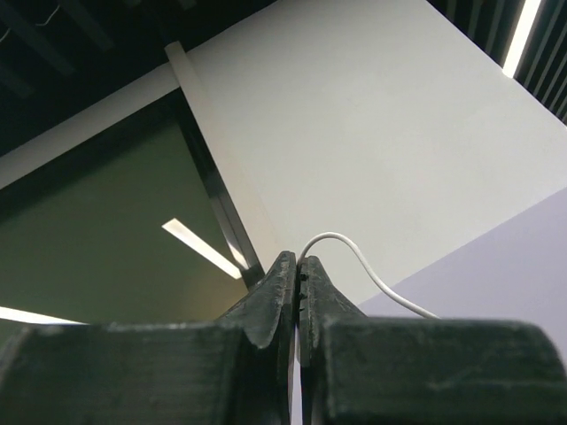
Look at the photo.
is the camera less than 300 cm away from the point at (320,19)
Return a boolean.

True

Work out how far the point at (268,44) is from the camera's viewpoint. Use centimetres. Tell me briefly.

Close to 129.1 cm.

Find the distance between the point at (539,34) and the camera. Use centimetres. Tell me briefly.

170.7 cm from the camera.

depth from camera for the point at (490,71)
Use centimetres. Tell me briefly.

Looks like 100.7 cm.

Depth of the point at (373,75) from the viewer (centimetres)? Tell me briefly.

Its depth is about 111.0 cm.

